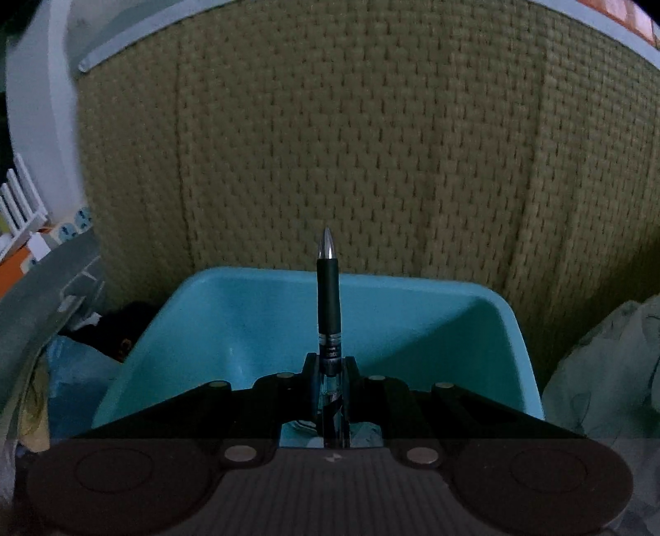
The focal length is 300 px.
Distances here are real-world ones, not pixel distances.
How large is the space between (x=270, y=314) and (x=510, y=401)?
19.3 centimetres

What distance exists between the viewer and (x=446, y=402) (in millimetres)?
77

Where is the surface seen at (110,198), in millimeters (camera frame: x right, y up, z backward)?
(-288, 124, -315)

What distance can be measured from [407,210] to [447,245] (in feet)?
0.158

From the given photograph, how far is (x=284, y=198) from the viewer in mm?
274

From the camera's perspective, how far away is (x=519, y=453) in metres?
0.050

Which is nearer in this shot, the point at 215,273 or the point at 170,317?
the point at 170,317

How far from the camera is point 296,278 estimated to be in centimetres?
23.3

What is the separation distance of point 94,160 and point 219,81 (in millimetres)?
219

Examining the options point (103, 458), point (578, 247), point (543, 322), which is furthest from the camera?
point (543, 322)

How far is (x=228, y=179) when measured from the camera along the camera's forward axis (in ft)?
0.898

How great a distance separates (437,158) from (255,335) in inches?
8.69

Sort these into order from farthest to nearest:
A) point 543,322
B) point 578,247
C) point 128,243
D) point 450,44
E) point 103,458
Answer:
point 128,243 → point 543,322 → point 578,247 → point 450,44 → point 103,458

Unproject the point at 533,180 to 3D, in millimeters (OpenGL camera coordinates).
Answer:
(174, 96, -209)

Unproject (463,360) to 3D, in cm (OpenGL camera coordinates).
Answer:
(10.7, -5.4, -22.5)

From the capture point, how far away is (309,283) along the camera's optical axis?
22.9 cm

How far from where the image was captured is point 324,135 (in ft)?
0.776

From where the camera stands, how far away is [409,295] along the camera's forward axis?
22.0cm

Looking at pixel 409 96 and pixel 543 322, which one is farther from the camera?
pixel 543 322

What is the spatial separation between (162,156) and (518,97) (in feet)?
1.134

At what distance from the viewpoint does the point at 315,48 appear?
0.637 ft

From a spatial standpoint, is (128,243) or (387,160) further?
(128,243)

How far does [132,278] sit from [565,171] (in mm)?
534
